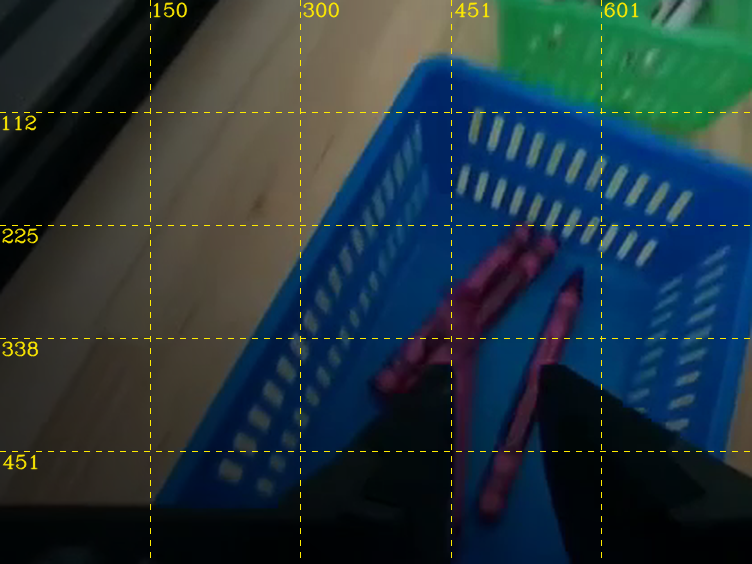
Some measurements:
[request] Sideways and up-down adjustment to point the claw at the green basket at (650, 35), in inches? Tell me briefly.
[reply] The offset is 2.2 inches to the right and 2.7 inches up.
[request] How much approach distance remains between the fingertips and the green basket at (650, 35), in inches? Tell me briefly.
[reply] Roughly 4.6 inches ahead of the tips.
